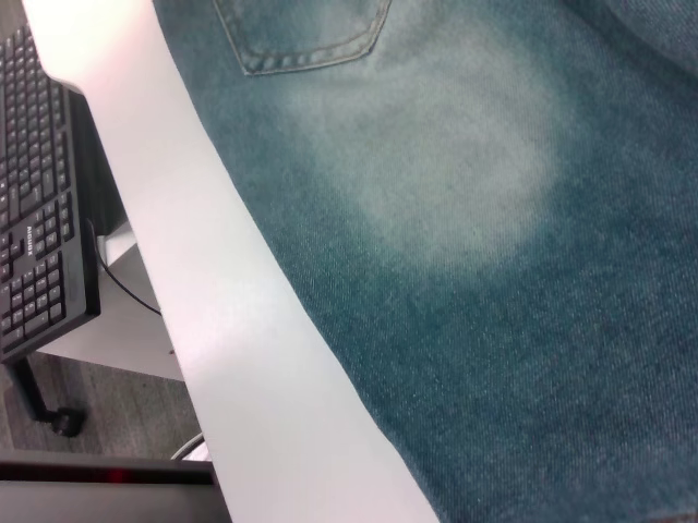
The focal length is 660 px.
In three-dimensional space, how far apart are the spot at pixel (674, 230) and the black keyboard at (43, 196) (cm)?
59.0
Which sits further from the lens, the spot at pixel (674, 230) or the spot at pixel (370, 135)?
spot at pixel (370, 135)
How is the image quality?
The picture is a little soft and grainy, with bright glare on the white surface.
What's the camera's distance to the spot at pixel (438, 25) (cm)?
26.5
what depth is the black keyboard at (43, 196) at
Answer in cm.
63.6
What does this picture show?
A faded blue denim garment with a pocket lies on a white surface, with a black keyboard off to the left and a grey floor below.
